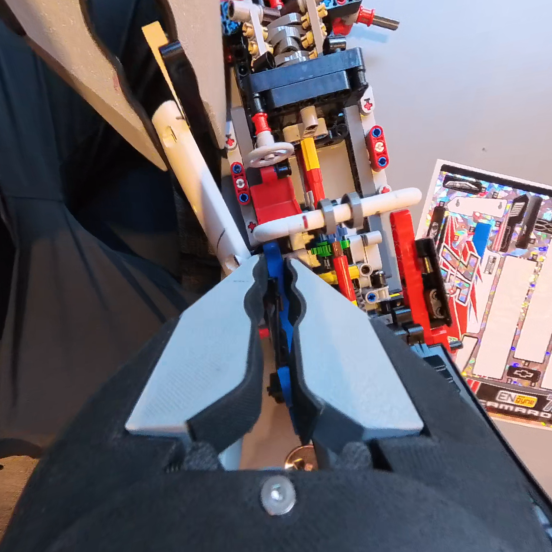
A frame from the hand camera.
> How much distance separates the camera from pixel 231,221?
14 centimetres
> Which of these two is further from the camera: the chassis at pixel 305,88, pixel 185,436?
the chassis at pixel 305,88
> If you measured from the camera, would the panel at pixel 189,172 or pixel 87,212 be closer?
the panel at pixel 189,172
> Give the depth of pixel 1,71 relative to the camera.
29 centimetres
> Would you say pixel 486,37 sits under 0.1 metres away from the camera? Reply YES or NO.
NO
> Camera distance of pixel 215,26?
12 centimetres
